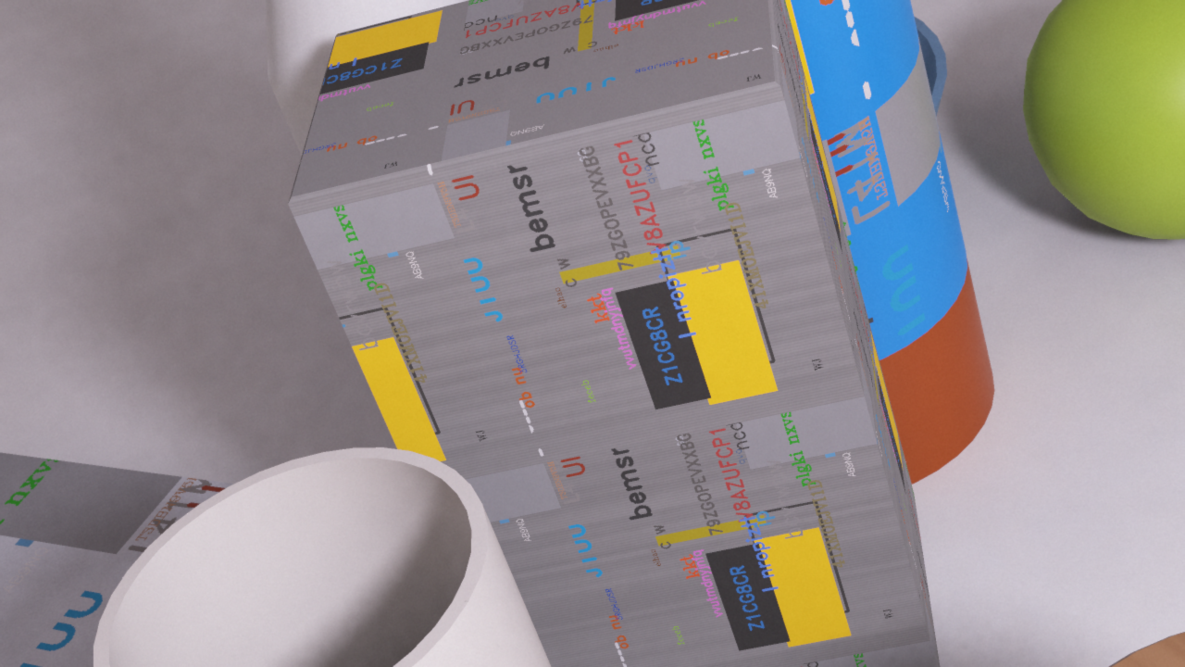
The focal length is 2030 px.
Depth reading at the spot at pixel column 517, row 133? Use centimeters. 37.1 centimeters
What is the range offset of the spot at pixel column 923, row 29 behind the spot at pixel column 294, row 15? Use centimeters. 16.1 centimeters
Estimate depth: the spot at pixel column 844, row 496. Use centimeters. 41.5 centimeters
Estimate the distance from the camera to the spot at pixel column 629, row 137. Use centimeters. 36.6 centimeters
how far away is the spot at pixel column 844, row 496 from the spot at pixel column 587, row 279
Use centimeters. 7.4 centimeters
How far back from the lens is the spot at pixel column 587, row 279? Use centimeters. 38.5 centimeters
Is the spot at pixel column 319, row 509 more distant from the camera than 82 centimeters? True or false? false
